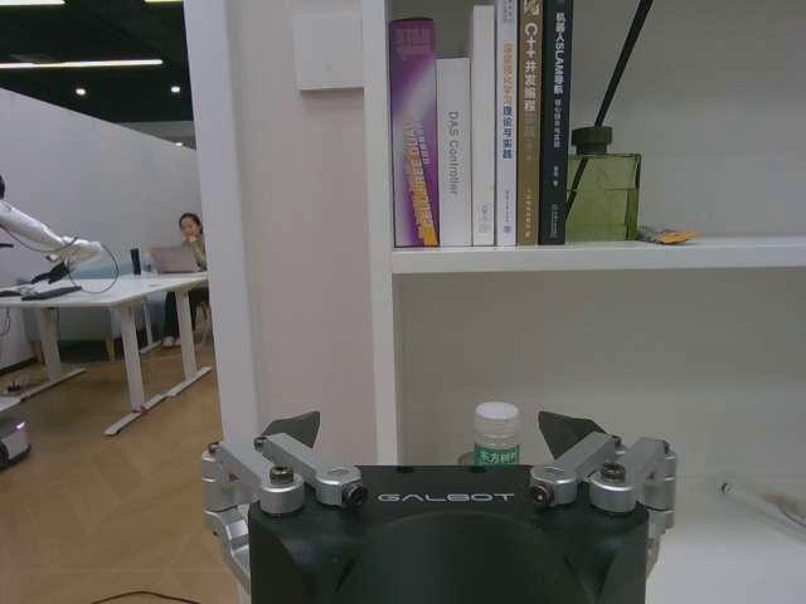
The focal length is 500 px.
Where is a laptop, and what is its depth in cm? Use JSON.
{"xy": [178, 258], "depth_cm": 394.6}
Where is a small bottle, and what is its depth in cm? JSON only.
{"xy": [496, 422], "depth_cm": 43.4}
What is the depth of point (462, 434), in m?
0.71
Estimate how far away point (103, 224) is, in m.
4.30
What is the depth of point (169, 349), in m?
4.20
